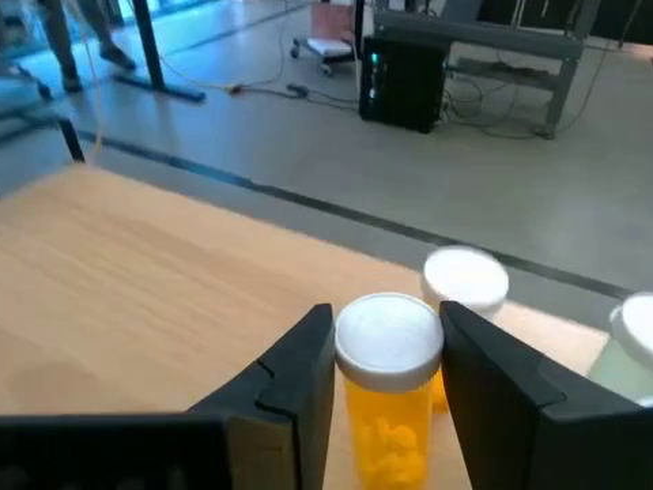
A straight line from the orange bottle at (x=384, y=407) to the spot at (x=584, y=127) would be 3.13m long.
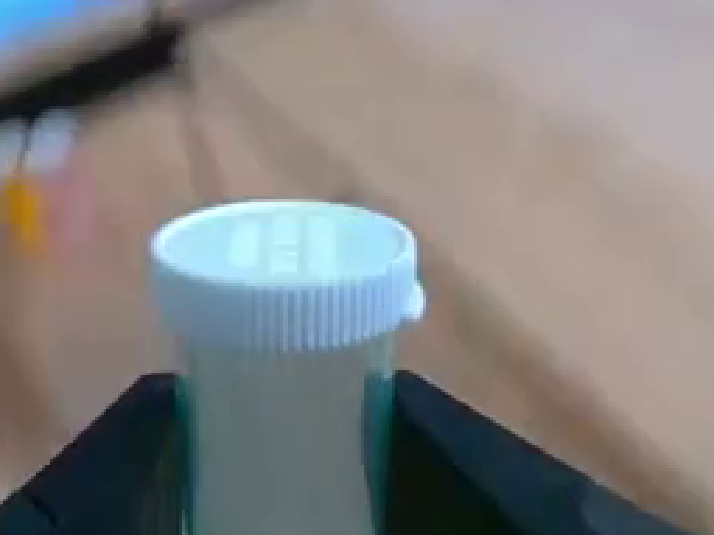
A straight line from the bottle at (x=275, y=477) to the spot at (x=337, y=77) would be 0.28m long.
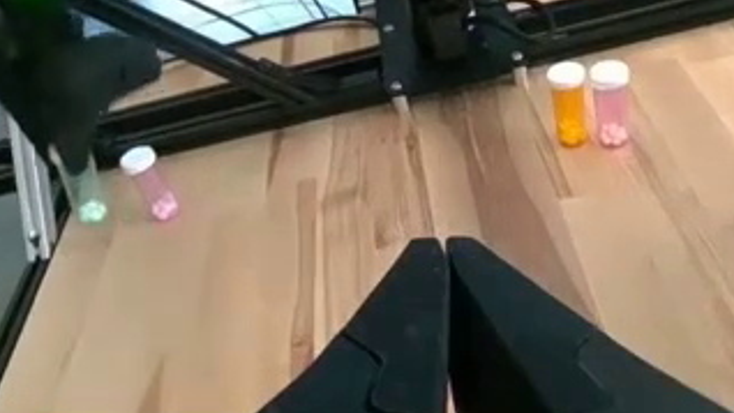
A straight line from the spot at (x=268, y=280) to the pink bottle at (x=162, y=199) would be 0.14m long.
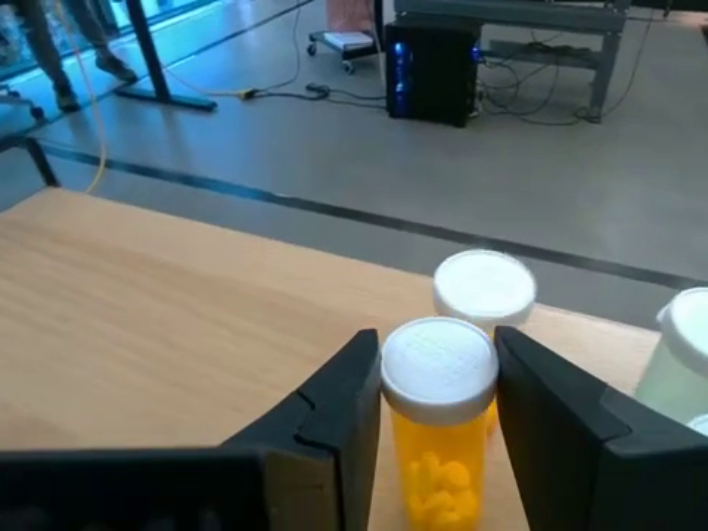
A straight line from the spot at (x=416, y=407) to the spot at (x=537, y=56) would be 2.95m long.
